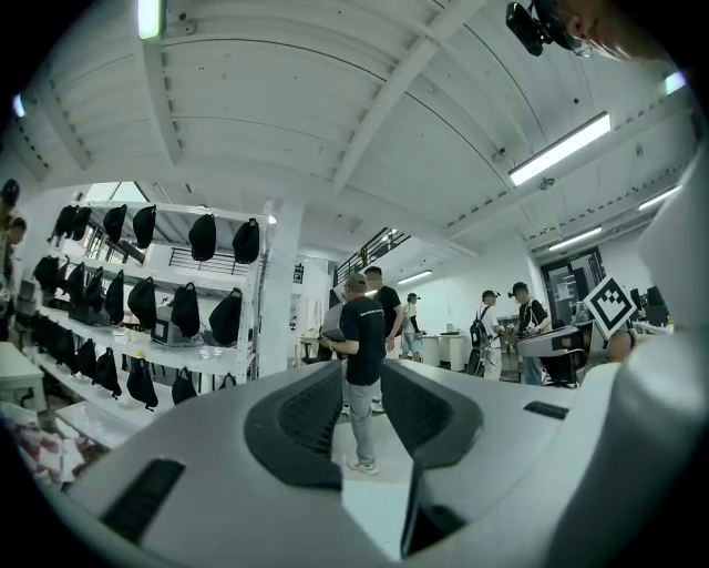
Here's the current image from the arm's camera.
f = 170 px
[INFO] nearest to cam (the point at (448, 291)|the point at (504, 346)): point at (504, 346)
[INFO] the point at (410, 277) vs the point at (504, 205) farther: point at (410, 277)
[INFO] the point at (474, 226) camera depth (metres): 2.18
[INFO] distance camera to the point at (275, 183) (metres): 1.47
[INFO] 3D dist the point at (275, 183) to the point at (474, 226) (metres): 2.73
